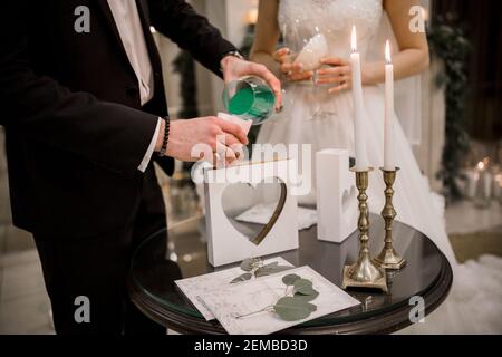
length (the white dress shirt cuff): 0.09 meters
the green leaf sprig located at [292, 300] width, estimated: 0.07 meters
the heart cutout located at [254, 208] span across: 0.12 meters
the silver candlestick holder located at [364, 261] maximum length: 0.18 meters
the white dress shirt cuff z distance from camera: 1.22 meters
